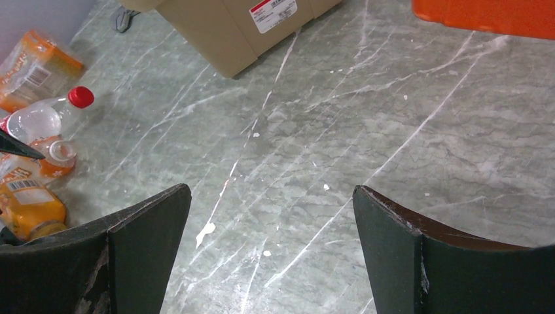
What is the lateral distance, with direction, from the gripper tips to the orange bin at pixel (521, 17)?
right 236 millimetres

What's the approach-axis offset to the orange bin at pixel (521, 17) from the fingertips?
about 196 millimetres

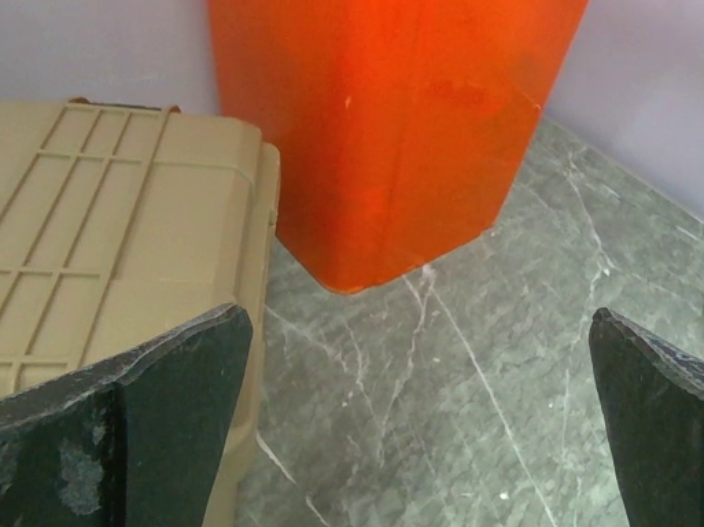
What is the lateral distance, with direction, from the gripper tips to the bin at pixel (397, 18)?
left 24 millimetres

What's the approach-axis offset to the bin at pixel (397, 18) from the fingertips?
about 265 millimetres

